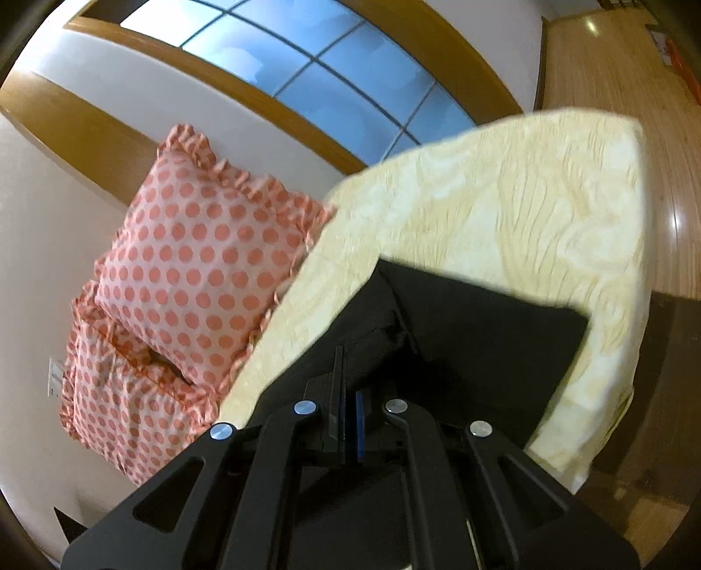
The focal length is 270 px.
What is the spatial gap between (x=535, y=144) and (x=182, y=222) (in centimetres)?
49.8

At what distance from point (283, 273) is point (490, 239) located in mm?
355

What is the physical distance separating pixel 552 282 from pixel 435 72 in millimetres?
1502

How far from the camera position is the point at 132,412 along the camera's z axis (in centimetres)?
41.9

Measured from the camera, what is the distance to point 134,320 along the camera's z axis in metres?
0.400

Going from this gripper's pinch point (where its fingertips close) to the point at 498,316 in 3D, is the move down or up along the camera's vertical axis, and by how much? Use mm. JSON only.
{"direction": "up", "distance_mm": 22}

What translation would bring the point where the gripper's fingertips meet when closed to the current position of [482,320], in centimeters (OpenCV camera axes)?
(6.4, -2.0, -0.6)

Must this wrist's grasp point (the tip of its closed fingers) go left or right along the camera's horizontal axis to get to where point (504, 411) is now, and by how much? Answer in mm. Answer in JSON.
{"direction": "right", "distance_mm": 63}

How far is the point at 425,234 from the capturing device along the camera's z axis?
0.213 meters

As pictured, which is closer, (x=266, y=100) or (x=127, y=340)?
(x=127, y=340)

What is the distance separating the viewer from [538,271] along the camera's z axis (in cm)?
11.5

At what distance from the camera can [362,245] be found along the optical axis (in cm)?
29.6

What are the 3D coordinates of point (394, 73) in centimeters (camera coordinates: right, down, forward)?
(21.6, -106.0, 103.4)

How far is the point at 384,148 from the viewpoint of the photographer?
42.84 inches

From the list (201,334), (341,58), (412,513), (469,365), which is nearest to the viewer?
(412,513)

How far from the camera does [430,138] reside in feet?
3.864

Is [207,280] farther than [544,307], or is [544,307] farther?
[207,280]

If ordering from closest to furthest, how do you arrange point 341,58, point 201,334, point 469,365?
point 469,365 < point 201,334 < point 341,58

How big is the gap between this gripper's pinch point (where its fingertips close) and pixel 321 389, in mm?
41

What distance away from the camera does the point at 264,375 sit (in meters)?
0.338

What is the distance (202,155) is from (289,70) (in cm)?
71.4

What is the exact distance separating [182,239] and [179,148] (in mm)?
234

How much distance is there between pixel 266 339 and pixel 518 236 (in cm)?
36.9

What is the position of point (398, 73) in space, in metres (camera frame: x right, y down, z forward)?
(0.243, -1.079, 1.042)

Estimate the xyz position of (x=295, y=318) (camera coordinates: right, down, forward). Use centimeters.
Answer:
(-7.3, 4.2, 34.9)

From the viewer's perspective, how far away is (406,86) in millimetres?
1076

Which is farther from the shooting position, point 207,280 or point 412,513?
point 207,280
